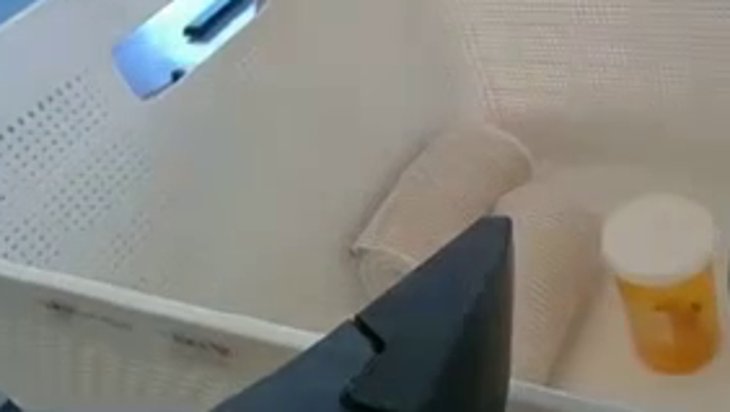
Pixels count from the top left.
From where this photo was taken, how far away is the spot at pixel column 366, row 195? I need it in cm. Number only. 42.4
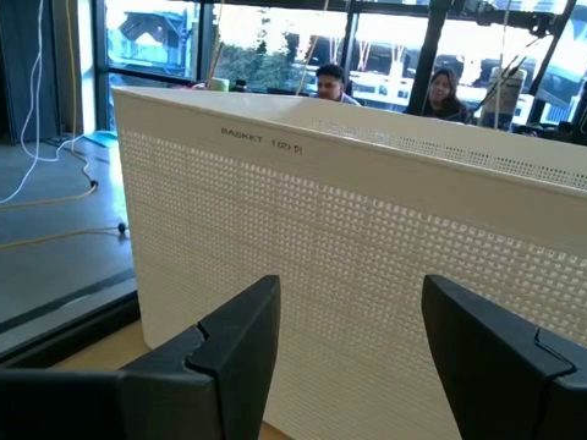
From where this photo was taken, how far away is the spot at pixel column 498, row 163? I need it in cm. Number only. 34.9
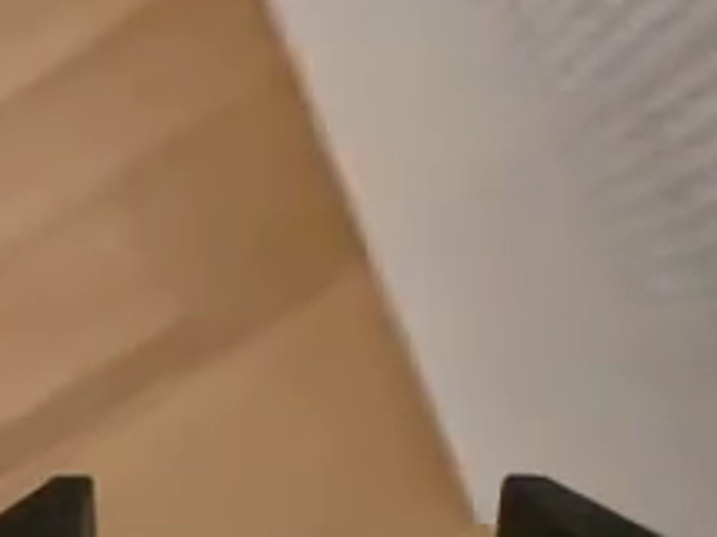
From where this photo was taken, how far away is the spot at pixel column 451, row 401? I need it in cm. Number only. 23.1
